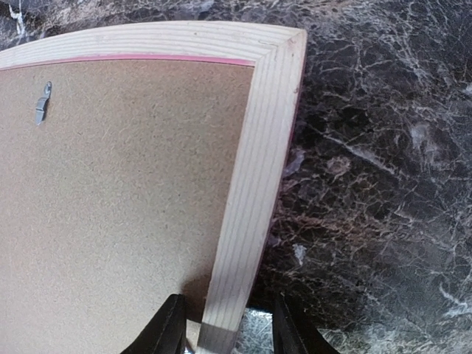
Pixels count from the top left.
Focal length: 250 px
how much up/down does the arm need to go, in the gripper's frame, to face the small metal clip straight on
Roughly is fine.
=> Just 76 millimetres up.
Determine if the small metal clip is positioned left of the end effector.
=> Yes.
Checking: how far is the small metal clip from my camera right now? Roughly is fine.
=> 114 millimetres, roughly.
